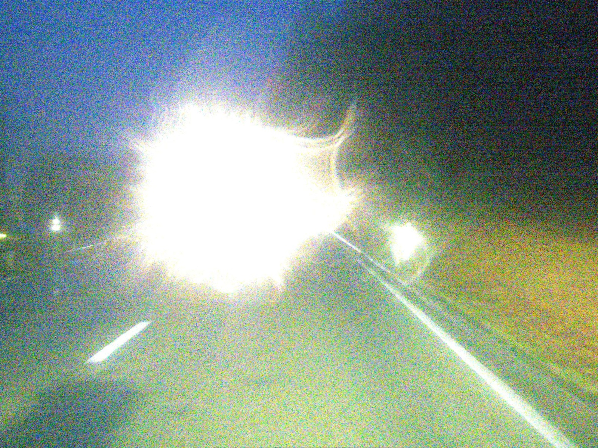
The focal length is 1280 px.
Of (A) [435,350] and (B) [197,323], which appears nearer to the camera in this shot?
(A) [435,350]

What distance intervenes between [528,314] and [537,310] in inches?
15.4

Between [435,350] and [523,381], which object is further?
[435,350]

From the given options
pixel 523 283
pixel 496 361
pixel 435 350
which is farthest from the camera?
pixel 523 283

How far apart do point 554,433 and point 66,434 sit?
3.26 m

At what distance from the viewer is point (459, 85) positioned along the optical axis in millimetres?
47087

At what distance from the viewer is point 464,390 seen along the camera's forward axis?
417 inches

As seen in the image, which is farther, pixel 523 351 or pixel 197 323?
pixel 197 323

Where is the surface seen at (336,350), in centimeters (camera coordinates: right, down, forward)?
(38, 129, 1306)

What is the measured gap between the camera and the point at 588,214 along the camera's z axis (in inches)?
853

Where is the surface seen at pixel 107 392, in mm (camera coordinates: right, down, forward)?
(-1517, 1329, 10151)

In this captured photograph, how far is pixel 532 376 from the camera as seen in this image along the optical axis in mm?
11128

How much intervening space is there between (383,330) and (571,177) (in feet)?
44.5

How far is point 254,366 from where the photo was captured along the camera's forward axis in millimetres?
12087

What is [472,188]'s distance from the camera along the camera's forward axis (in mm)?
43537

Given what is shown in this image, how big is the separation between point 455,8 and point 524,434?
28.8 metres

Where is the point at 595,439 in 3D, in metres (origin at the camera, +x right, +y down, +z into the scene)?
(1.95, 1.41, 8.43)

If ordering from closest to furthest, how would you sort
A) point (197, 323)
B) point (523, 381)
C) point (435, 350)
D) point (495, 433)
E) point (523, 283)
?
point (495, 433) < point (523, 381) < point (435, 350) < point (197, 323) < point (523, 283)

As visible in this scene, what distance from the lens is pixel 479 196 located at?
4004 cm

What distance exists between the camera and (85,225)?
1282 inches

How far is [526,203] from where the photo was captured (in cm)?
2951

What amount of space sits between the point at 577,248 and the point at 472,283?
3.32 meters

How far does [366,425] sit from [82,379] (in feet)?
10.8
